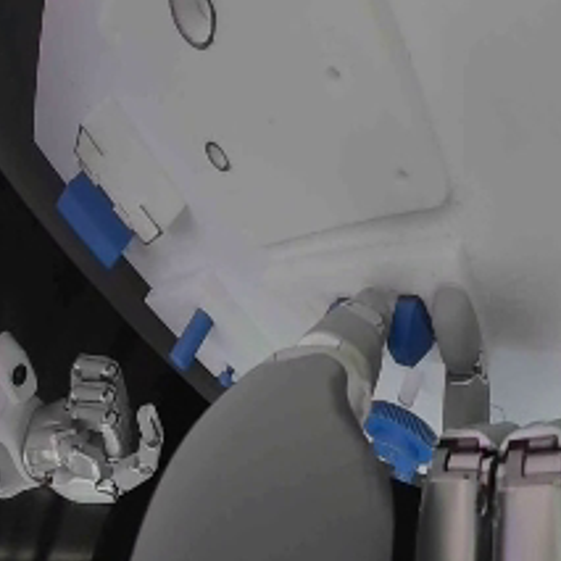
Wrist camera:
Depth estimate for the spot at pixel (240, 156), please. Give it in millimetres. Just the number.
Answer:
147
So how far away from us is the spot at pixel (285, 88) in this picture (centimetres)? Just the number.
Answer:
11
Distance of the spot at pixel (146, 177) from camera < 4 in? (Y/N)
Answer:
N.
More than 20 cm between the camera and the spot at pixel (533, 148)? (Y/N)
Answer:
N.
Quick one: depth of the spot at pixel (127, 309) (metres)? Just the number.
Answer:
0.52
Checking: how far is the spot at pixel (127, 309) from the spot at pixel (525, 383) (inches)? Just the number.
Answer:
20
